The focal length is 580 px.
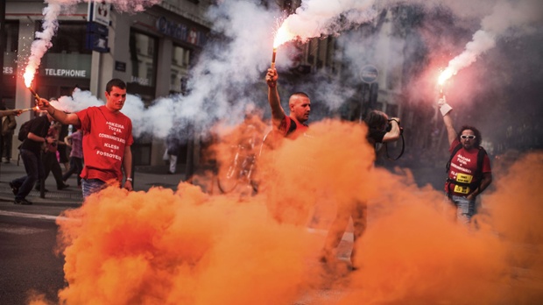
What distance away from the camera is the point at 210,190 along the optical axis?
12.5 meters

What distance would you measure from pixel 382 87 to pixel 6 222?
24.8 metres

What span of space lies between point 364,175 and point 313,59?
17.4 m

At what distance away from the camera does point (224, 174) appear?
44.6 feet

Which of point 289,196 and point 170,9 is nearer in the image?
point 289,196

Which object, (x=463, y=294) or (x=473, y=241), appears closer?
(x=463, y=294)

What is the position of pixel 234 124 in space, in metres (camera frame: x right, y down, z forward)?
(-1.02, -0.76, 15.85)

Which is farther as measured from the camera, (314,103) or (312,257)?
(314,103)

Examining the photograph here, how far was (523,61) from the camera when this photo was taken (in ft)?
44.7

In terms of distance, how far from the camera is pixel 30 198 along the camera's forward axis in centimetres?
1012

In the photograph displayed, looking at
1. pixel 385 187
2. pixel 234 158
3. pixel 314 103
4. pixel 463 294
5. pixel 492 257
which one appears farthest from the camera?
pixel 314 103

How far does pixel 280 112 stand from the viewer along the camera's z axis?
5016mm

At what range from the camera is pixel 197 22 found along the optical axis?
19.4 m

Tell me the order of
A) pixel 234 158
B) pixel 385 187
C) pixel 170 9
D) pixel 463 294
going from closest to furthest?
pixel 463 294 < pixel 385 187 < pixel 234 158 < pixel 170 9

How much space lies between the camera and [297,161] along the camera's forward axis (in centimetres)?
530

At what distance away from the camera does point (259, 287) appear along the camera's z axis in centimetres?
420

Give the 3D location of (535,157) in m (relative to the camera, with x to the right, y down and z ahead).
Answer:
(5.62, 0.10, 12.30)

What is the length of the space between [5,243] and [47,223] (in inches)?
53.6

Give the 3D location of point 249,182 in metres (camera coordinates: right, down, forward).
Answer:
(-0.51, 0.69, 13.18)

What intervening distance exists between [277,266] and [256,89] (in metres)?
15.2

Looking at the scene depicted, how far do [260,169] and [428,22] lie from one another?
8916mm

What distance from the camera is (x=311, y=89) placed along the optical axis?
23.3 meters

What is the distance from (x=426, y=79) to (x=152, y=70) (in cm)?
1149
